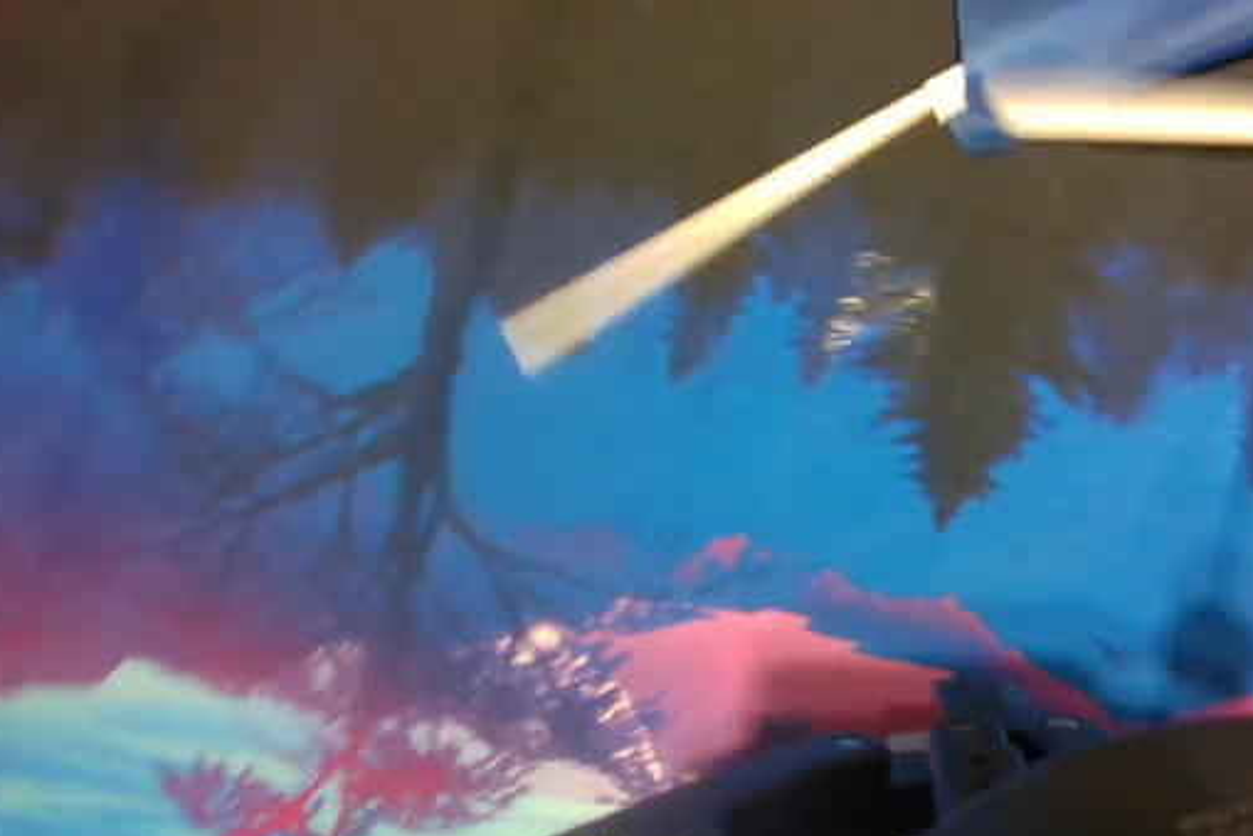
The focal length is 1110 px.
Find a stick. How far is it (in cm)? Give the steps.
Position in the image: (721, 223)
Edge pixels: (513, 350), (961, 71)
Size in the image = sqrt((961 - 513)^2 + (350 - 71)^2) = 528 px
Actual size ≈ 15.5 cm
Distance = focal length * actual size / size in the image = 1110 * 15.5 / 528 = 32.6 cm
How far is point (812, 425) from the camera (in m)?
0.326
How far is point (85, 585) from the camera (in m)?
0.338
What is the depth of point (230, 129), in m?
0.342
